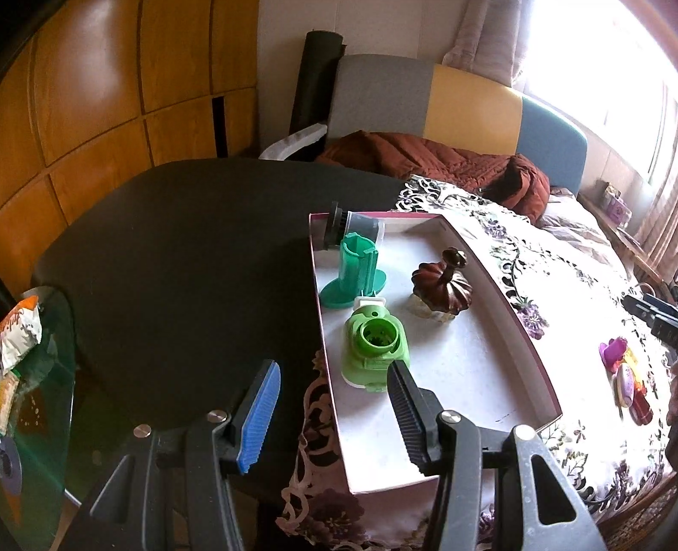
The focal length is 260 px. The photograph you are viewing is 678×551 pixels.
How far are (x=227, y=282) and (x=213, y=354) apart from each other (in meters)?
0.089

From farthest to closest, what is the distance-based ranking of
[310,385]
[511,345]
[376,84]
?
1. [376,84]
2. [511,345]
3. [310,385]

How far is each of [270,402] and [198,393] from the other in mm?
129

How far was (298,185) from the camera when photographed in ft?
1.488

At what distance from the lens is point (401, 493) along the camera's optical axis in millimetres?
132

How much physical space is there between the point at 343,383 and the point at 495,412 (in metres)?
0.136

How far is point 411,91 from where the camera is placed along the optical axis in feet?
2.623

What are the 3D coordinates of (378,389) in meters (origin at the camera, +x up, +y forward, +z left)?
(-0.081, 0.174, -0.029)

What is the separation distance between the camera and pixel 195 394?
17.6 centimetres

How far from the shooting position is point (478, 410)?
175mm

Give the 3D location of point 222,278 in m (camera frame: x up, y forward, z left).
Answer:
(-0.002, 0.274, 0.130)

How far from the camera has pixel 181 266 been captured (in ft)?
0.935

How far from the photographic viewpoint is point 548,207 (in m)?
0.626

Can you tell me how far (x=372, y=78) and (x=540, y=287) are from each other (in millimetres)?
955

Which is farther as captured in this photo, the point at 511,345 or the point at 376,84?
the point at 376,84

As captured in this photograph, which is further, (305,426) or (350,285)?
(350,285)

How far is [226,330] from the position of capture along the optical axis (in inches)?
8.84

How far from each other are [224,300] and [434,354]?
8.26 inches

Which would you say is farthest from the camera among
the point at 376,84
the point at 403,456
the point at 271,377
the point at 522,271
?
the point at 376,84

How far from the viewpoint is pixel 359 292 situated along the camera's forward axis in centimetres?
24.6

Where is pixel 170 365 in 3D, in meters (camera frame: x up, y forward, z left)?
(-0.078, 0.190, 0.150)

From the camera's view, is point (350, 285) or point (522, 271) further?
point (522, 271)

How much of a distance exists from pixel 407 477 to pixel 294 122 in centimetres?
127.2
